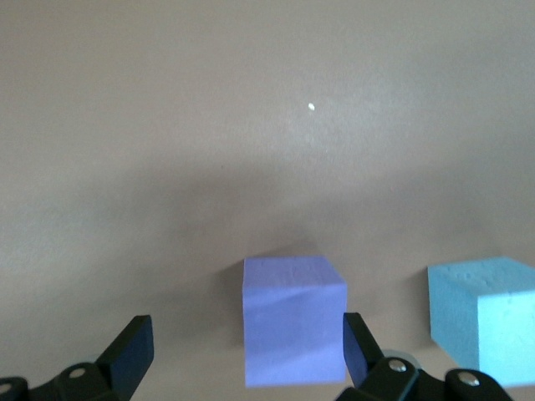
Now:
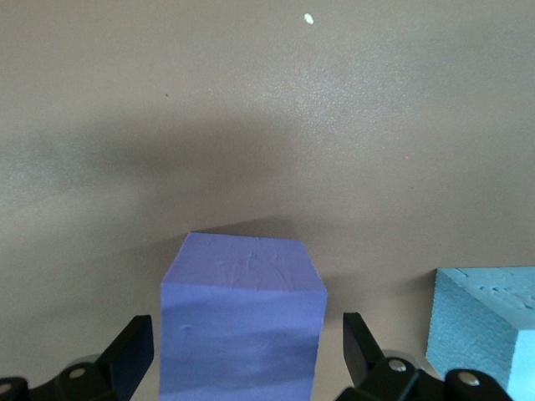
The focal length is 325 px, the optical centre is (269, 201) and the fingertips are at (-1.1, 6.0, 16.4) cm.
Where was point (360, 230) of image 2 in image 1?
[366, 244]
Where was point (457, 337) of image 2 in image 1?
[447, 315]
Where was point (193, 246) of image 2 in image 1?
[252, 266]
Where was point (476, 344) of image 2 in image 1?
[458, 316]
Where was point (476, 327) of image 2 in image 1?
[456, 303]
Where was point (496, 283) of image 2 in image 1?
[469, 270]
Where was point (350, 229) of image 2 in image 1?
[359, 244]
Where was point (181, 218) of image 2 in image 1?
[237, 248]
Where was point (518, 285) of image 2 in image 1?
[485, 270]
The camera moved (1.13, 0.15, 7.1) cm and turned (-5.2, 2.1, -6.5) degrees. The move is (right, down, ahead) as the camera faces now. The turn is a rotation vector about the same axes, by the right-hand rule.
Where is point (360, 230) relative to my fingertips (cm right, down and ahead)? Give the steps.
In image 1: (366, 244)
Lens distortion: small
Without the rotation = (366, 244) rotated by (5.2, -2.1, 6.5) degrees = (349, 224)
Shift in x = 349 - 360 = -11 px
Pixels from centre = 349 - 269 = 80 px
Depth = (focal length * move right - pixels from centre * move ahead) / shift = (325 * 1.13 - 80 * 7.1) / (-11) = (367.25 - 568) / (-11) = -200.75 / (-11) = 18.2 cm
Right of the camera = (x - centre x) * depth / focal length = (360 - 269) * 18.2 / 325 = 5.1 cm
Down from the camera = (y - centre y) * depth / focal length = (230 - 201) * 18.2 / 325 = 1.6 cm
Offset = (right, down, depth) - fingertips = (5.1, 1.6, 18.2) - (-1.1, 6.0, 16.4) = (6.2, -4.4, 1.8) cm
If I closed now, would that point be between the fingertips? no
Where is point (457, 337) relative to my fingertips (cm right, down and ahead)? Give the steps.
In image 1: (447, 315)
Lens distortion: small
Without the rotation = (447, 315) rotated by (5.2, -2.1, 6.5) degrees = (415, 299)
Shift in x = 415 - 457 = -42 px
Pixels from centre = 415 - 269 = 146 px
Depth = (focal length * move right - pixels from centre * move ahead) / shift = (325 * 1.13 - 146 * 7.1) / (-42) = (367.25 - 1036.6) / (-42) = -669.35 / (-42) = 15.9 cm
Right of the camera ≈ 9.3 cm
Down from the camera ≈ 6.8 cm
Offset = (right, down, depth) - fingertips = (9.3, 6.8, 15.9) - (-1.1, 6.0, 16.4) = (10.4, 0.8, -0.5) cm
If I closed now, would that point be between the fingertips? no
